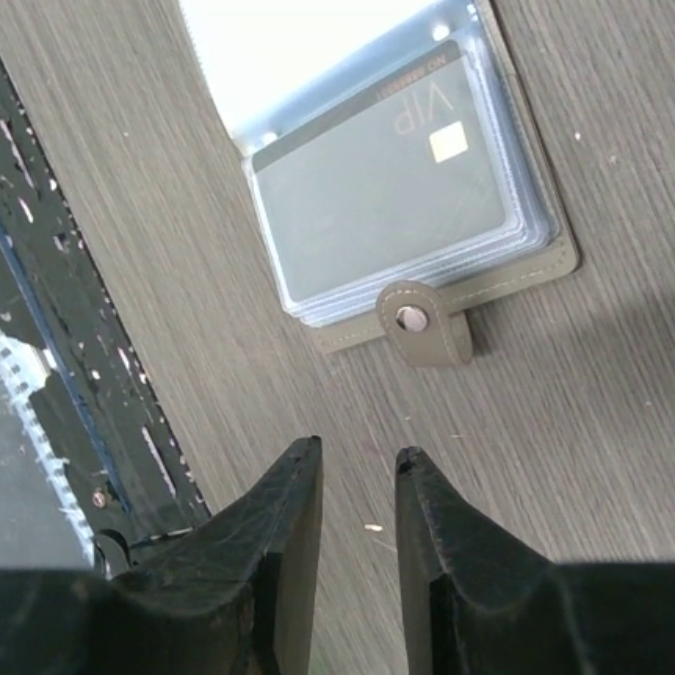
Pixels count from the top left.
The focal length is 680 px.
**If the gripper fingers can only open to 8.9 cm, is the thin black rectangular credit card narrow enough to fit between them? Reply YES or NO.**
YES.

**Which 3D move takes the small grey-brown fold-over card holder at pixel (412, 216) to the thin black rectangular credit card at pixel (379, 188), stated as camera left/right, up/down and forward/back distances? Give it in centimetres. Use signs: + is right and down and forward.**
-1.0, -1.0, 0.4

